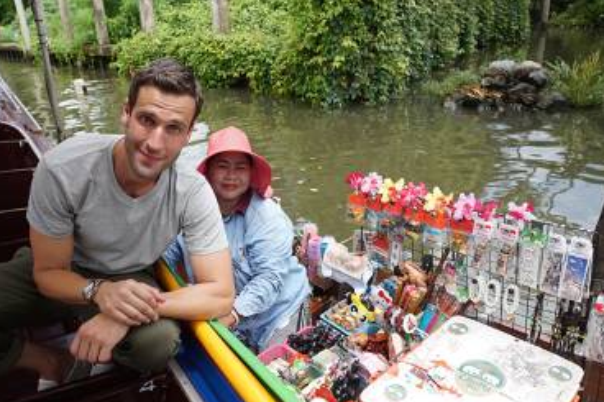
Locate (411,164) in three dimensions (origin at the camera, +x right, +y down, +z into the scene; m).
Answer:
(1.65, -0.56, 7.41)

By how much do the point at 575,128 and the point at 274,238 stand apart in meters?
7.99

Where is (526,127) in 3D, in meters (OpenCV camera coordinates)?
(4.03, -1.35, 8.89)

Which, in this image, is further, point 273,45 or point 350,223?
point 273,45

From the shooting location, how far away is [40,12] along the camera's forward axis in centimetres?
415

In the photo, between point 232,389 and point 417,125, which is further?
point 417,125

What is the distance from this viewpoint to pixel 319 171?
23.8 feet

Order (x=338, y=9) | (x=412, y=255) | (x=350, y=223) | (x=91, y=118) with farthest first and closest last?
(x=91, y=118) > (x=338, y=9) > (x=350, y=223) > (x=412, y=255)

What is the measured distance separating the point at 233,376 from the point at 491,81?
10497 mm

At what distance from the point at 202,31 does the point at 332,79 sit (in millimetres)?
5226

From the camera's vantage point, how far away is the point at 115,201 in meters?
1.83

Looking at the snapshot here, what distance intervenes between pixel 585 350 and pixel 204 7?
628 inches

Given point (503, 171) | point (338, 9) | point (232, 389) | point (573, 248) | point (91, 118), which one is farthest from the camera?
point (91, 118)

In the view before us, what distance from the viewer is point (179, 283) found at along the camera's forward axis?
1886 mm

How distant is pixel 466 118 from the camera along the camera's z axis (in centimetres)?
941

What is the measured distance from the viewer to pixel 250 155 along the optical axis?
254 centimetres

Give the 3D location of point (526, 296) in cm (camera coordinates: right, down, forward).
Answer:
(126, 54, 281)

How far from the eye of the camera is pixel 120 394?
1852 millimetres

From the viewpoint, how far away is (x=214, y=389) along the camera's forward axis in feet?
4.99

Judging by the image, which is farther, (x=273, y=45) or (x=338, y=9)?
(x=273, y=45)

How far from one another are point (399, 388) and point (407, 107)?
875 centimetres

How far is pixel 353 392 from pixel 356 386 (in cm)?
4

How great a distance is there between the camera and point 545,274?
8.65 feet
